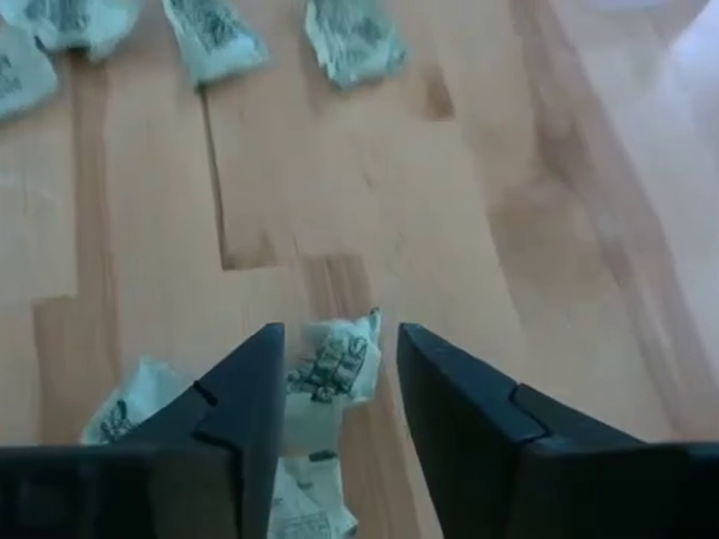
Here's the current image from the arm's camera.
Estimate the left/right move needed to align the gripper with the outermost packet at (223, 51). Use millimeters. Digits only. Count left as positive.
38

End effector frame, image vertical: up or down toward the outermost packet at (223, 51)?
up

Robot, how far forward along the gripper's pointing direction is the outermost packet at (223, 51) from your fingertips (millimeters)? Digits only.
84

